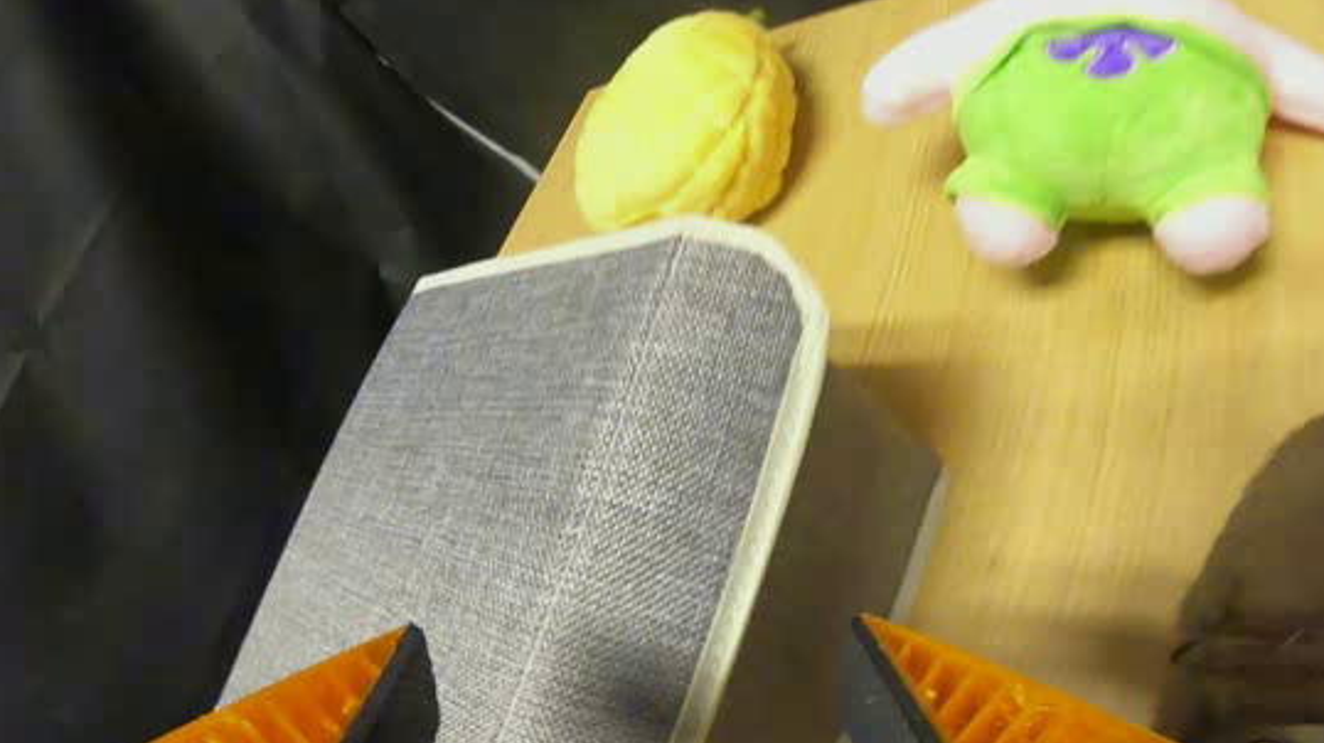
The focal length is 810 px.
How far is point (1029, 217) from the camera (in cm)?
30.6
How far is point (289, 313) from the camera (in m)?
0.940
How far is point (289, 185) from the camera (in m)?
0.949
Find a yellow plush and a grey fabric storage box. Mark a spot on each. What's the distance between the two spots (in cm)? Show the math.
Yellow plush: at (685, 116), depth ~ 47.3 cm
Grey fabric storage box: at (564, 544), depth ~ 21.1 cm
Gap in the image plane ~ 20.9 cm
Depth gap = 47.3 - 21.1 = 26.2 cm
Total distance = sqrt(gap in the image plane**2 + depth gap**2) = sqrt(20.9**2 + 26.2**2) = 33.5 cm
